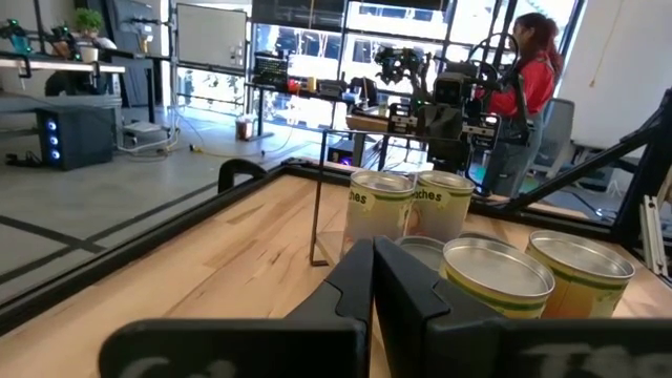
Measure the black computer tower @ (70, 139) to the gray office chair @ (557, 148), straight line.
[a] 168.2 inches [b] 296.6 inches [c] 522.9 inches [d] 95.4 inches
a
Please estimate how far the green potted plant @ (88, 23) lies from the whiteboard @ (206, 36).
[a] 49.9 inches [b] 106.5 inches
a
